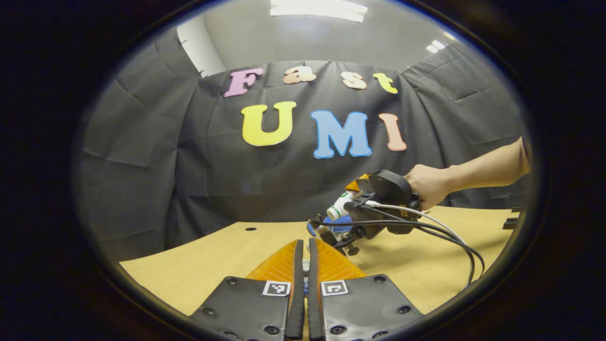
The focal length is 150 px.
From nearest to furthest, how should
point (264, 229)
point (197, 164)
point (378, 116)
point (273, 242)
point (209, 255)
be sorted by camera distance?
point (209, 255) < point (273, 242) < point (264, 229) < point (197, 164) < point (378, 116)

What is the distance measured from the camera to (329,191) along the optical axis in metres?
0.827

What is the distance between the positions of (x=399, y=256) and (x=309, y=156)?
0.691 metres

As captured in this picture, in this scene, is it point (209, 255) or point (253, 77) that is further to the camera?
point (253, 77)

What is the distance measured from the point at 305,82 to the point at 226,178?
92.8 cm

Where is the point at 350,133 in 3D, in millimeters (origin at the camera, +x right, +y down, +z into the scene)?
(289, -282, 858)

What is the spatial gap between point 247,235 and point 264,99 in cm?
93.0

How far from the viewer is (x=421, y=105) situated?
87.5 centimetres

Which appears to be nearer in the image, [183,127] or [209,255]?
[209,255]

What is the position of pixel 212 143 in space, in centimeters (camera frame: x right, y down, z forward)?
(-56.5, -21.9, 80.7)

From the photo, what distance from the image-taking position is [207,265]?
0.264 metres

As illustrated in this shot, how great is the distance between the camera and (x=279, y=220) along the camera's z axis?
2.702 ft

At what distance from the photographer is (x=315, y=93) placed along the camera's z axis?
90.2cm

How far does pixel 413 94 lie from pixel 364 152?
920 millimetres

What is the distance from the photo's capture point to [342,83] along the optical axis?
92.7 cm

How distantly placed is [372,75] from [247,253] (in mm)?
1611

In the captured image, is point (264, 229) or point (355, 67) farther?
point (355, 67)

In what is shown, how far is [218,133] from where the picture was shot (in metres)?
0.821

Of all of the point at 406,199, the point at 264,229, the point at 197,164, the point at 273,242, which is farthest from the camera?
the point at 197,164

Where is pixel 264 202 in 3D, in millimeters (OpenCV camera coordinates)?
(-216, 180, 811)

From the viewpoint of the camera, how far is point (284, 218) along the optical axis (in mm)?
824

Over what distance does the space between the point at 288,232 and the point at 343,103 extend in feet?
3.090

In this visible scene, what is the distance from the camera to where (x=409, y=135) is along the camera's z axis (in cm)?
86.5
